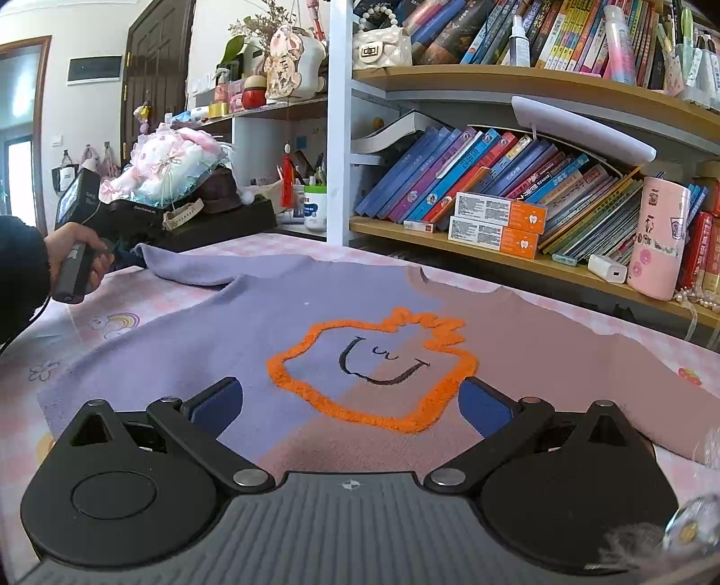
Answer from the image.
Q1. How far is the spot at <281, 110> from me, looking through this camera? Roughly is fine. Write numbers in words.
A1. twenty-nine inches

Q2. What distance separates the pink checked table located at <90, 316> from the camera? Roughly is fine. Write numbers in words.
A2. thirteen inches

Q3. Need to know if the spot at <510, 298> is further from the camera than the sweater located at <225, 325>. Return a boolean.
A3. true

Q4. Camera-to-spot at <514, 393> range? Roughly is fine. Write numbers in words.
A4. nine inches

